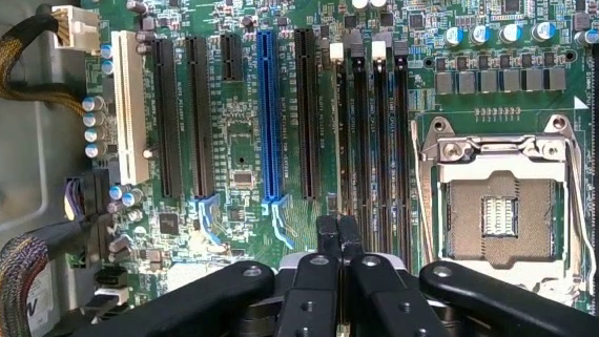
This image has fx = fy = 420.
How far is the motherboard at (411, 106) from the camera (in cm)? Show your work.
Real span ~ 27.0 cm
Edge pixels: (86, 106), (597, 106)
Span in the image = 597 - 86 = 511 px
Distance = focal length * real span / span in the image = 420 * 27.0 / 511 = 22.2 cm
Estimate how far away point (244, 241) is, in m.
0.23
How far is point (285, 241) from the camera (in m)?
0.21
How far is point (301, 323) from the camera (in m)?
0.08
